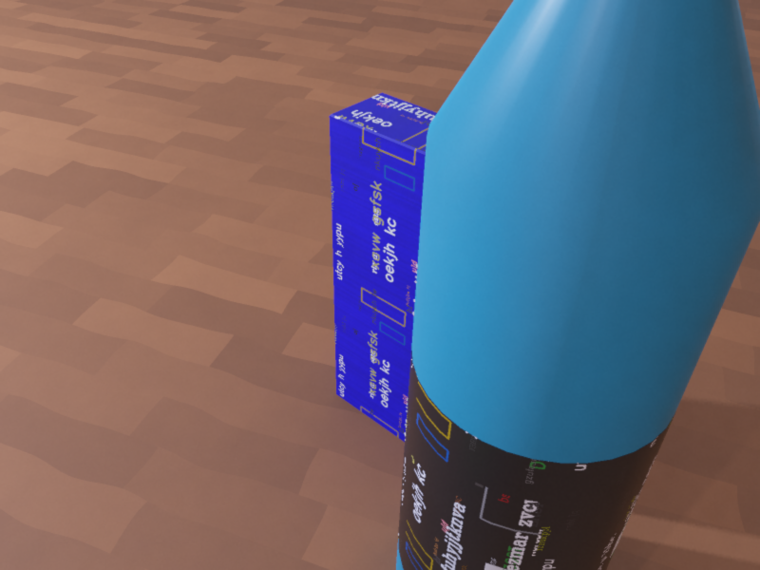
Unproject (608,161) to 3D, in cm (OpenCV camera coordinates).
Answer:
(4.8, -2.6, 14.1)

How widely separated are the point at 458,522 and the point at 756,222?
0.132 metres

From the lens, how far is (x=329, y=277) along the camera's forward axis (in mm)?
511

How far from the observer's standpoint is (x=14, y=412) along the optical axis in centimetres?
40.0

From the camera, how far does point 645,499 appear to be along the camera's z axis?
36.3cm

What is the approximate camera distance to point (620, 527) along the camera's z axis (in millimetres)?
232

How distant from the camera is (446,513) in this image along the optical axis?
22.9cm

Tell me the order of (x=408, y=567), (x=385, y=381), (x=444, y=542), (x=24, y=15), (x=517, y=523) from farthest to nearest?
(x=24, y=15)
(x=385, y=381)
(x=408, y=567)
(x=444, y=542)
(x=517, y=523)

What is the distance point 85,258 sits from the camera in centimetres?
52.3

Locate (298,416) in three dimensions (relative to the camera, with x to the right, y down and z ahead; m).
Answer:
(-0.049, 0.079, 0.403)

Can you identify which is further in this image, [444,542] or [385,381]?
[385,381]

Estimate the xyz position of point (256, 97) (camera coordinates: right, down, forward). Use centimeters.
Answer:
(-14.4, -21.8, 77.8)

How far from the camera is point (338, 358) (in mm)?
395

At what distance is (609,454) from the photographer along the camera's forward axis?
191 millimetres

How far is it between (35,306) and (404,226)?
31.2cm

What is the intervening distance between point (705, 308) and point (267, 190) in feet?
1.612

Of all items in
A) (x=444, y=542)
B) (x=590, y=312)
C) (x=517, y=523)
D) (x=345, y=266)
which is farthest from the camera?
(x=345, y=266)

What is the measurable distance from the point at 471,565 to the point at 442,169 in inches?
5.75

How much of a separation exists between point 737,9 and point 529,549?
0.546 feet

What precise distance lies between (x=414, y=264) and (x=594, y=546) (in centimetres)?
14.1

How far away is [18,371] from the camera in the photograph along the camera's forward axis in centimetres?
42.6

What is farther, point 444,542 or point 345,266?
point 345,266
